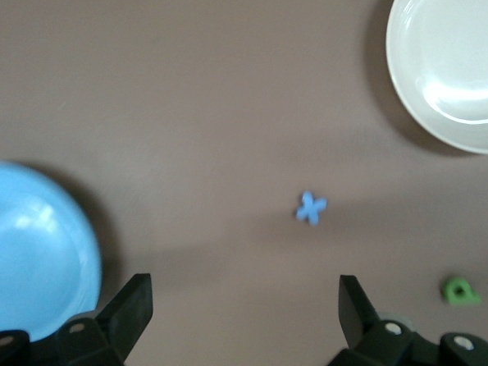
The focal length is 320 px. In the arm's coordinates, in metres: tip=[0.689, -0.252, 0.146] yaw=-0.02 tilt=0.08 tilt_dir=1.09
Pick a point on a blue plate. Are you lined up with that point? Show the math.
Blue plate: at (50, 255)
Spot straight below the gripper: (249, 235)
Gap right in the picture ≈ -0.187 m
Gap up in the picture ≈ -0.014 m
Picture right, in the arm's axes = (cos(yaw), sin(yaw)) = (cos(-0.02), sin(-0.02)) = (1.000, -0.020)
Picture up, in the arm's axes = (-sin(yaw), cos(yaw)) = (0.020, 1.000)
Move = gap right × picture right + gap up × picture up = -0.187 × (1.000, -0.020) + (-0.014) × (0.020, 1.000) = (-0.187, -0.010) m
Target = tip + move = (0.689, -0.252) + (-0.187, -0.010) = (0.502, -0.262) m
Distance to move = √((-0.187)² + (-0.010)²) = 0.187 m
Lined up (within 0.02 m)? 0.187 ≥ 0.02, so no
